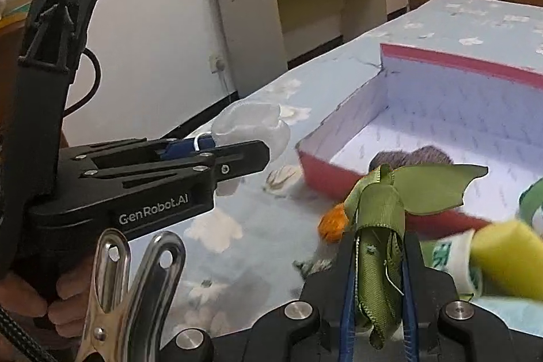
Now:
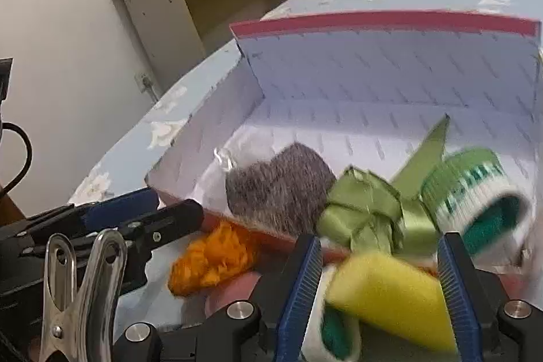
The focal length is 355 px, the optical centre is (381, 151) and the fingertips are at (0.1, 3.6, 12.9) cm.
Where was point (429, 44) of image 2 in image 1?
[537, 98]
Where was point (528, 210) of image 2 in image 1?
out of view
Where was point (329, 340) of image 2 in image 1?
[469, 276]
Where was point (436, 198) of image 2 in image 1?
[534, 204]
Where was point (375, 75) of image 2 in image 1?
[490, 111]
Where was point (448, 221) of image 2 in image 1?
out of view
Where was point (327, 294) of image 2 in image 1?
[472, 243]
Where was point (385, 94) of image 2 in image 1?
[493, 127]
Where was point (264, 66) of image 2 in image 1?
[398, 83]
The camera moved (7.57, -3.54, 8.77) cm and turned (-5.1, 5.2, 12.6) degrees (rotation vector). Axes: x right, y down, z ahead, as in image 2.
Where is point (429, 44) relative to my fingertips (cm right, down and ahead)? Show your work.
Match in image 1: (537, 98)
Lens distortion: too large to triangulate
Depth by eye: about 25.6 cm
Right of the camera: about 3.6 cm
Down from the camera: about -8.0 cm
From the fingertips = (right, down, depth) - fingertips = (3.6, -8.0, 25.6) - (0.1, 3.6, 12.9) = (3.5, -11.6, 12.7) cm
Would the fingertips close on that exact spot? no
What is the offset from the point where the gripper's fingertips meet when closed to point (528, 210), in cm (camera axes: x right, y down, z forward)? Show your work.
Match in image 1: out of view, so can't triangulate
Depth by eye: about 17.7 cm
Right of the camera: about 7.9 cm
Down from the camera: about 3.2 cm
From the fingertips = (right, down, depth) - fingertips = (7.9, 3.2, 17.7) - (0.1, 3.6, 12.9) = (7.8, -0.4, 4.8) cm
Would the fingertips close on that exact spot? no
